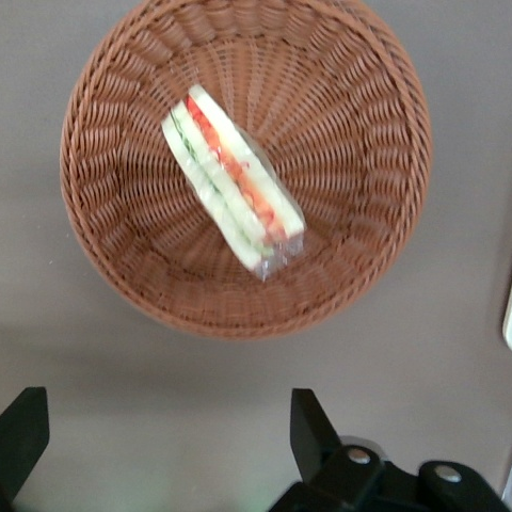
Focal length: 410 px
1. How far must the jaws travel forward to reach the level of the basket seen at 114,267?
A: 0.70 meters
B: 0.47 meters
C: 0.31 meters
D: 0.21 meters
D
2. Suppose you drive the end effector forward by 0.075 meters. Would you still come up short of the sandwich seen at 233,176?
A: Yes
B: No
A
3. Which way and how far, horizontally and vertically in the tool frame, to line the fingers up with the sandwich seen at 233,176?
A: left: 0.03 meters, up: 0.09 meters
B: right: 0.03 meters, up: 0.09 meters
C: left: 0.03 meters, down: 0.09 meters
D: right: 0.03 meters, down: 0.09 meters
B
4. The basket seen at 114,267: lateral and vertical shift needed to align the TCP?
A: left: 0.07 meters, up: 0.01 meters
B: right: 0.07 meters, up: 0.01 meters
A
